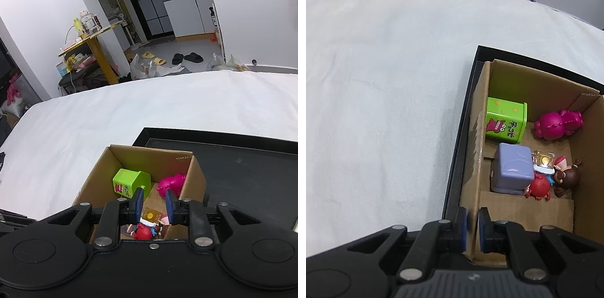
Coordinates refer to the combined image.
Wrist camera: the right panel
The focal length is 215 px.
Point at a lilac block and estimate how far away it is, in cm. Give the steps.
Location: (513, 171)
Endpoints: (510, 194), (515, 144)
Size in pixels = sqrt((515 - 510)^2 + (194 - 144)^2) = 50 px
True size ≈ 5.6 cm
Distance from the camera = focal length * true size / size in pixels = 215 * 5.6 / 50 = 24.1 cm
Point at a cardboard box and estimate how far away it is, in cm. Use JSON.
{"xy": [594, 168], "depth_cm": 22.7}
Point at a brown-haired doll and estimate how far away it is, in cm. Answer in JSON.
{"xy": [568, 178], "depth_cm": 24.9}
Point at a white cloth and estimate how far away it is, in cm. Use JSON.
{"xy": [362, 99], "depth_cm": 29.7}
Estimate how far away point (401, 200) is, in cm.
25.4
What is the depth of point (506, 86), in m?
0.241
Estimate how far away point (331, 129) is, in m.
0.272
